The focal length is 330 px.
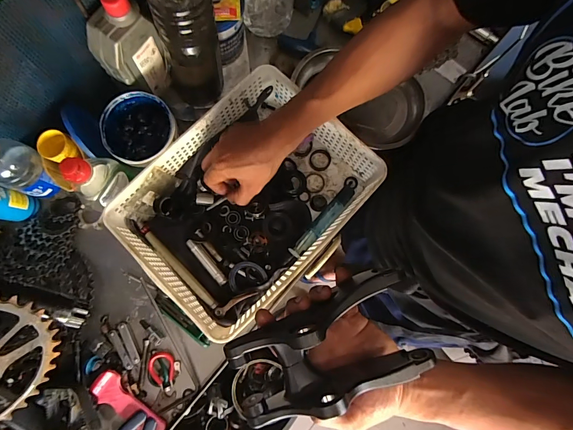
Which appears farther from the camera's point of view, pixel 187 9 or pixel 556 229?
pixel 187 9

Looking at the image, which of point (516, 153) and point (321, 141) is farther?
point (321, 141)

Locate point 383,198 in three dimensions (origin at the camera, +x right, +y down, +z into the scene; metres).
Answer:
(0.132, -0.023, 0.460)

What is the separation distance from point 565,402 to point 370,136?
401 mm

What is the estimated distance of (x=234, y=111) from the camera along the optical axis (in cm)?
50.4

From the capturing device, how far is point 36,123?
1.432 ft

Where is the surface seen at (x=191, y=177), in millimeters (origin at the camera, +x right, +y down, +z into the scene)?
(-150, -58, 500)

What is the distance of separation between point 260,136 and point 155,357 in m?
0.350

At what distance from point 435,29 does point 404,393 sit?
15.24 inches

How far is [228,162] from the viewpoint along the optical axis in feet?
1.375

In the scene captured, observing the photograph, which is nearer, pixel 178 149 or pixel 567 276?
pixel 567 276

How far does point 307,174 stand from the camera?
1.747ft

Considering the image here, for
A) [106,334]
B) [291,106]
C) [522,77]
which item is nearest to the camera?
[522,77]

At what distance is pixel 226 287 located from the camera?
1.577 feet

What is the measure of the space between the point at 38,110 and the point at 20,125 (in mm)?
30

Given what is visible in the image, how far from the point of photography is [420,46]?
1.273 ft

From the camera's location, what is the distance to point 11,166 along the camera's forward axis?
1.279 feet

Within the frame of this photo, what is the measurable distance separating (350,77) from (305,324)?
0.287 metres

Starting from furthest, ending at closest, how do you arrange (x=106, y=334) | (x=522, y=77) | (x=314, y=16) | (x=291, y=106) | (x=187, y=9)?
(x=314, y=16) → (x=106, y=334) → (x=291, y=106) → (x=187, y=9) → (x=522, y=77)

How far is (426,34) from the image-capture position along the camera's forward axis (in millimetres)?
377

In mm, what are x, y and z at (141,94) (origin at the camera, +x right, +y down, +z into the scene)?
(-207, -171, 449)

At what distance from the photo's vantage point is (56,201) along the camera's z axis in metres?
0.493

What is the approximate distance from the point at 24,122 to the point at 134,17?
20.9 centimetres
